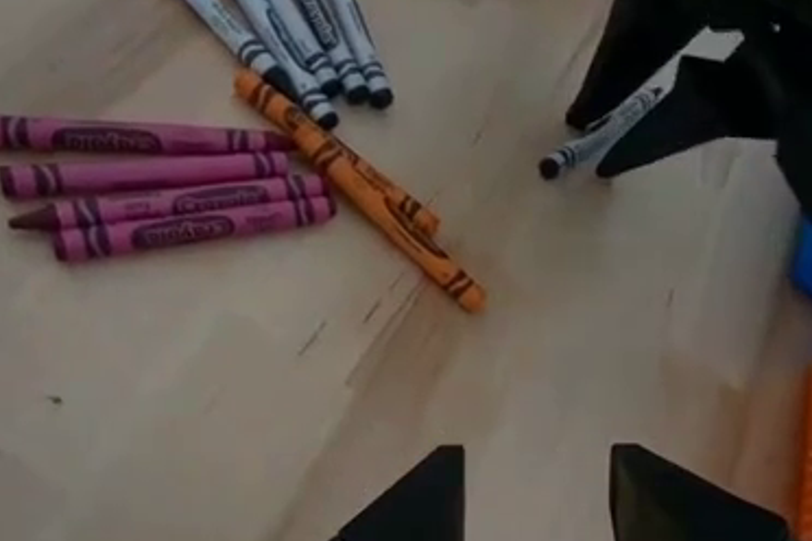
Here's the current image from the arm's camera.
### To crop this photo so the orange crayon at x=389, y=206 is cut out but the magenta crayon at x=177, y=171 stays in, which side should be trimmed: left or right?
right

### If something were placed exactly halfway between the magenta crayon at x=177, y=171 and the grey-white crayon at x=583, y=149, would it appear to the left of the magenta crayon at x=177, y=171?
no

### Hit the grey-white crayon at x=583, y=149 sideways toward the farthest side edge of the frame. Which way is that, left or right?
left

